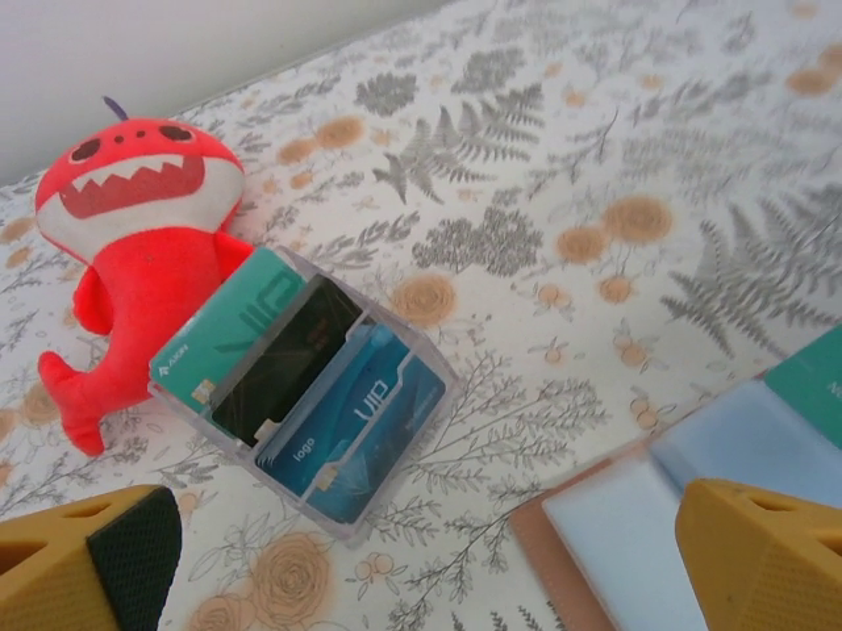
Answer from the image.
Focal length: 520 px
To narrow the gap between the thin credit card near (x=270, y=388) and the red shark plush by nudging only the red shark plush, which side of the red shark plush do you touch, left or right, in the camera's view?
left
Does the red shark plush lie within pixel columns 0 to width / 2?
yes
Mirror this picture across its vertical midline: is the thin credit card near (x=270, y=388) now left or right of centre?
right
